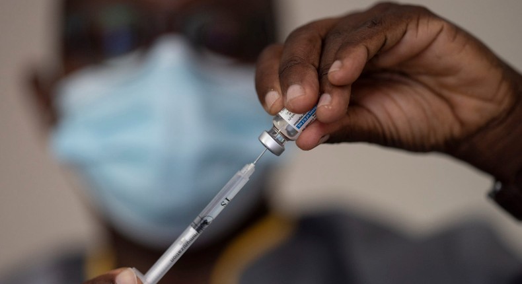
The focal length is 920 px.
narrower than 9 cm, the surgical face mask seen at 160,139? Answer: no
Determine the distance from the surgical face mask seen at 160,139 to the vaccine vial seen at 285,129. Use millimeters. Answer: 247 mm
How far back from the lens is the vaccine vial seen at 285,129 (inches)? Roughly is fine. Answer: 17 in
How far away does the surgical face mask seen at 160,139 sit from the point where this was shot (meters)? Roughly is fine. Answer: 0.66 m
